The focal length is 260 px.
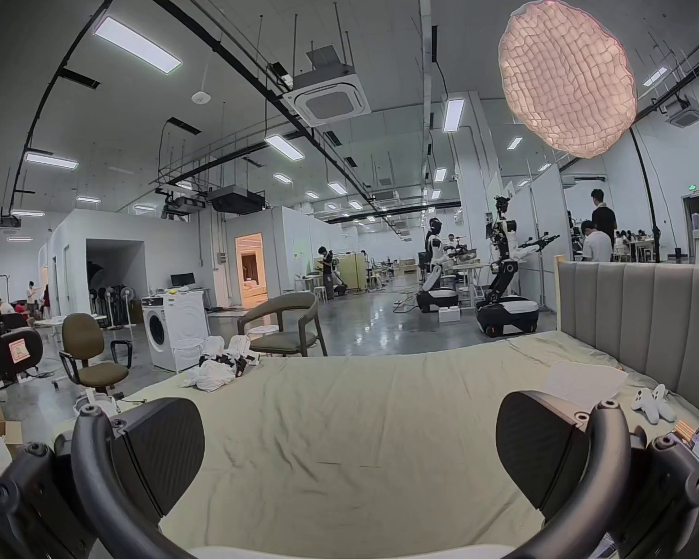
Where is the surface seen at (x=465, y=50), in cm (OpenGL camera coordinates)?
(238.3, 470.3, -363.0)

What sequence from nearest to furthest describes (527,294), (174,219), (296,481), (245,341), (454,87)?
(296,481)
(245,341)
(527,294)
(454,87)
(174,219)

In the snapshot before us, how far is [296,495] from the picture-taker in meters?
0.42

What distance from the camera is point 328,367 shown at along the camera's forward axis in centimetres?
120.0

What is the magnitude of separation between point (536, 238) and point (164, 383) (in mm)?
4154

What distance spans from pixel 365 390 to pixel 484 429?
0.46 metres

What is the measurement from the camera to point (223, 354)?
128.1 cm

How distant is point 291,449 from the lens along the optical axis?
23.20 inches

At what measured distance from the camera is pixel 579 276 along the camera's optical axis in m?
0.85

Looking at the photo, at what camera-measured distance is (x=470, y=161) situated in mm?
5632

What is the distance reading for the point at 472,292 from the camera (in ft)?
12.82

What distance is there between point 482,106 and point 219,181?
27.062 feet

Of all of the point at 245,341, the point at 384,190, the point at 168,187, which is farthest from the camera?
the point at 384,190

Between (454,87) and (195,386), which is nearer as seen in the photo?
(195,386)

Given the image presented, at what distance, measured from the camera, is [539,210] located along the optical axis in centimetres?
276.6

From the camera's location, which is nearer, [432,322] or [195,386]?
[195,386]

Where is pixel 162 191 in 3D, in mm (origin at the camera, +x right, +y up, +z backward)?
(-5416, 2468, -5995)

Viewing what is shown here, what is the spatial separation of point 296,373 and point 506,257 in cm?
253.0

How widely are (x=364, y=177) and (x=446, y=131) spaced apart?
440.1 cm

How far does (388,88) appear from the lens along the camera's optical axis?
5.20 meters

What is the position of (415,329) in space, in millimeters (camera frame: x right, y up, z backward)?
(907, -693, -3495)

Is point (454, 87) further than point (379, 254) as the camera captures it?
No

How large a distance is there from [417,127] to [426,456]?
807.7 cm
